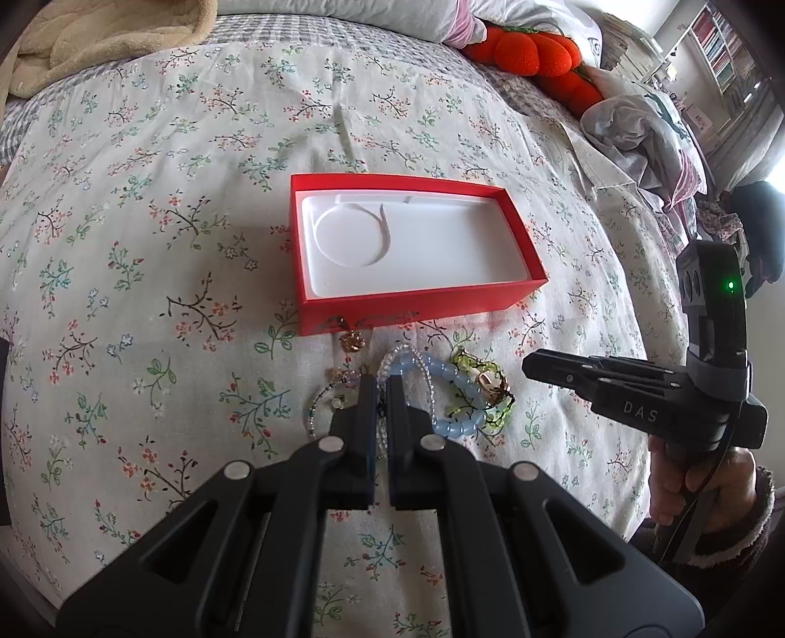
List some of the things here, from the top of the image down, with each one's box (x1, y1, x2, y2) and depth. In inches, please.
1. red box: [290, 174, 547, 336]; 7.8 in
2. gold trinket: [340, 330, 367, 353]; 8.2 in
3. light blue bead bracelet: [389, 353, 491, 440]; 7.7 in

